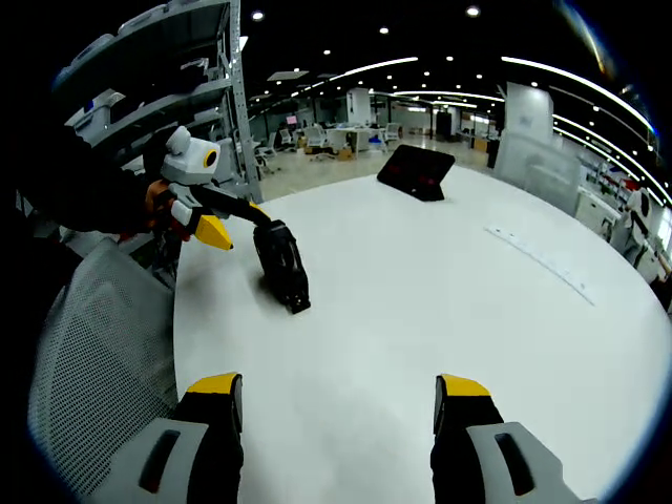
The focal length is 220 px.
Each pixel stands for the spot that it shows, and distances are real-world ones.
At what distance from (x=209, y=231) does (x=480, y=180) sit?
88.7 centimetres

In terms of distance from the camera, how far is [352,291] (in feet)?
0.907

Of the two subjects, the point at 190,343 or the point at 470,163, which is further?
the point at 470,163

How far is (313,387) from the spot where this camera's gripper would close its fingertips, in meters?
0.079

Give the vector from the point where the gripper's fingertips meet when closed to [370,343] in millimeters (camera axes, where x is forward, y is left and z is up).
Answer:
(90, -29, -17)

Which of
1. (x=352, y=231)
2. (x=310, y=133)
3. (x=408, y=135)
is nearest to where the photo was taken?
(x=352, y=231)

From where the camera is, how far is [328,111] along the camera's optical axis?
492.8 centimetres

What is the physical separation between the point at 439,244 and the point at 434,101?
6357mm

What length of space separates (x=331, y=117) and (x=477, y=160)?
3.836 m

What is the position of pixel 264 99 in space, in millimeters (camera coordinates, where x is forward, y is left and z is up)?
(4500, 1979, 4493)

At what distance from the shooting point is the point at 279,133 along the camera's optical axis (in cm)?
448.9

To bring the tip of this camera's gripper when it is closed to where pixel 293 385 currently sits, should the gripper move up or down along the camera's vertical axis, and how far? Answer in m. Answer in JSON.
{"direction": "down", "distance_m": 0.049}

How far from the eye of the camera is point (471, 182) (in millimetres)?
646

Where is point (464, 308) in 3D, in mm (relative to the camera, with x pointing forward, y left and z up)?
(240, -156, -52)

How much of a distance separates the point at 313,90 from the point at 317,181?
4013 millimetres

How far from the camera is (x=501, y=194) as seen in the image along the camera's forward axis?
0.562 metres

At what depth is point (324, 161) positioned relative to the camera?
3633mm

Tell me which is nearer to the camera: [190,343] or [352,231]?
[190,343]

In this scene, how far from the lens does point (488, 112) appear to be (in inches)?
131.37

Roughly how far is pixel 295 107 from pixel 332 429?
6.469 meters

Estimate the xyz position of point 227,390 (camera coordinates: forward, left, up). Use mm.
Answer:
(78, 48, -54)

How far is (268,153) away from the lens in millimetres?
4171

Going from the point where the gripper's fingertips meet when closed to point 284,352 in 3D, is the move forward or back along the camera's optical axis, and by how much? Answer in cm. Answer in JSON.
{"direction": "forward", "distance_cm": 8.7}

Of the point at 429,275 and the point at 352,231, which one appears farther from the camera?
the point at 352,231

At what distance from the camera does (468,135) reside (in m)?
3.951

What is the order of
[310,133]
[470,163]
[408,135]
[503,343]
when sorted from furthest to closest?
[408,135] → [310,133] → [470,163] → [503,343]

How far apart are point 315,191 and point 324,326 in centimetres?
42.8
